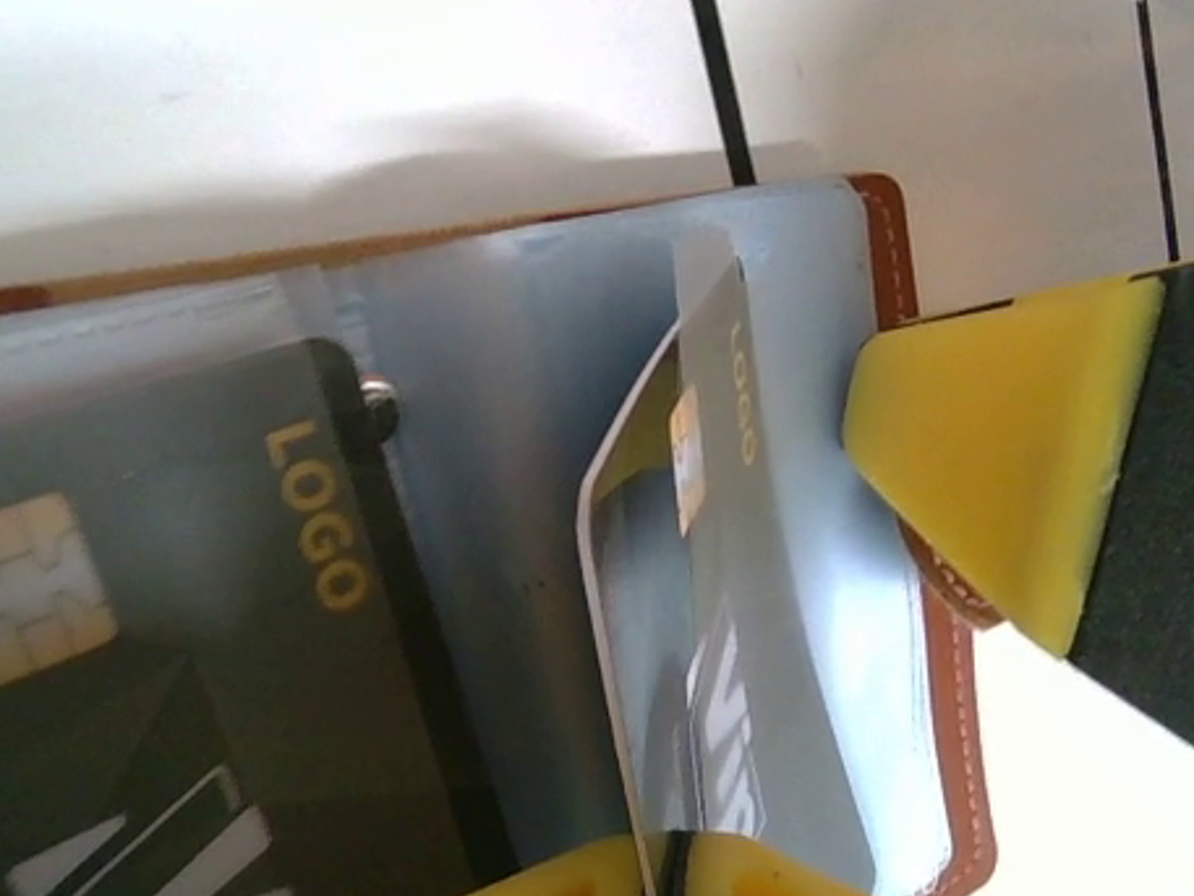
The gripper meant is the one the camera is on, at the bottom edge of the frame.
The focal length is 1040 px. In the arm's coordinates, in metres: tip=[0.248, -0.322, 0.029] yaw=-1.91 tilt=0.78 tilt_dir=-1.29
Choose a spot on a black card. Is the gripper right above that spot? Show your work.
Black card: at (108, 743)
Spot straight below the gripper: (586, 849)
Error right in the picture ~ -0.043 m
Error up in the picture ~ 0.018 m
Picture right, in the arm's axes = (cos(yaw), sin(yaw)) = (cos(-1.91), sin(-1.91)) = (-0.333, -0.943)
Picture up, in the arm's axes = (-sin(yaw), cos(yaw)) = (0.943, -0.333)
Move = error right * picture right + error up * picture up = -0.043 * (-0.333, -0.943) + 0.018 * (0.943, -0.333) = (0.031, 0.035) m
Target = tip + move = (0.248, -0.322) + (0.031, 0.035) = (0.279, -0.287) m
Length of the move = sqrt(0.031**2 + 0.035**2) = 0.047 m
Lined up (within 0.02 m)? 0.047 >= 0.02, so no
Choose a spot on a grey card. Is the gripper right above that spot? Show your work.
Grey card: at (722, 664)
Spot straight below the gripper: (586, 849)
Error right in the picture ~ 0.014 m
Error up in the picture ~ 0.018 m
Picture right, in the arm's axes = (cos(yaw), sin(yaw)) = (cos(-1.91), sin(-1.91)) = (-0.333, -0.943)
Picture up, in the arm's axes = (-sin(yaw), cos(yaw)) = (0.943, -0.333)
Move = error right * picture right + error up * picture up = 0.014 * (-0.333, -0.943) + 0.018 * (0.943, -0.333) = (0.012, -0.019) m
Target = tip + move = (0.248, -0.322) + (0.012, -0.019) = (0.260, -0.341) m
Length of the move = sqrt(0.012**2 + (-0.019)**2) = 0.022 m
Lined up (within 0.02 m)? 0.022 >= 0.02, so no
